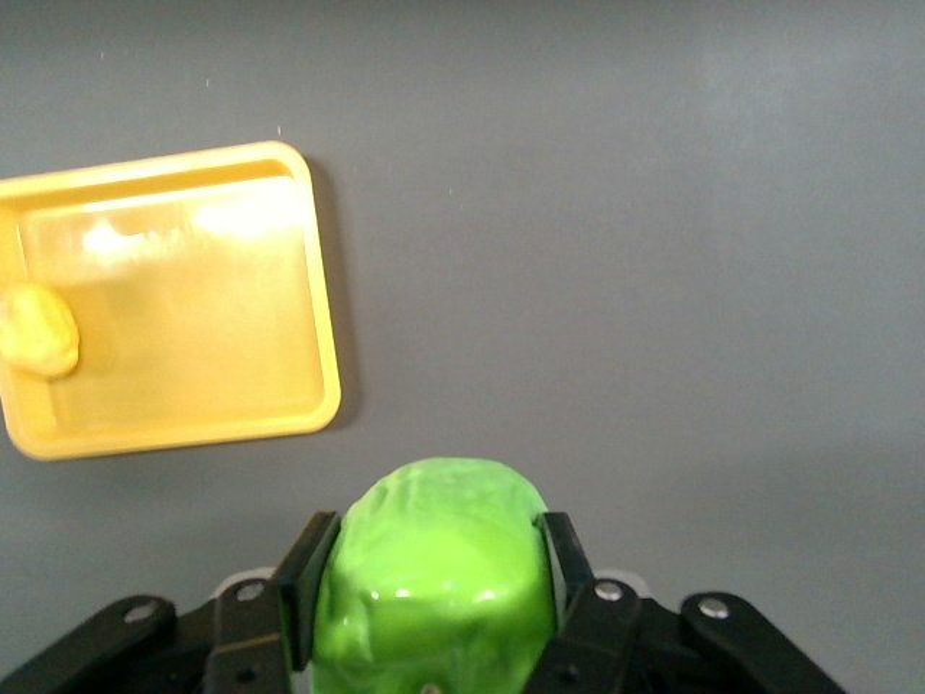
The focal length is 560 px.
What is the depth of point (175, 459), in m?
0.562
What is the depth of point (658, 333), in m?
0.526
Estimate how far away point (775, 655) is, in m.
0.092
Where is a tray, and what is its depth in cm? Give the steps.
Position in the image: (187, 362)
Endpoints: (145, 161), (176, 447)
Apparent size = sqrt((176 - 145)^2 + (447 - 161)^2) = 288 px
Physical size ≈ 27.4 cm
Depth = focal length * physical size / apparent size = 560 * 27.4 / 288 = 53.3 cm
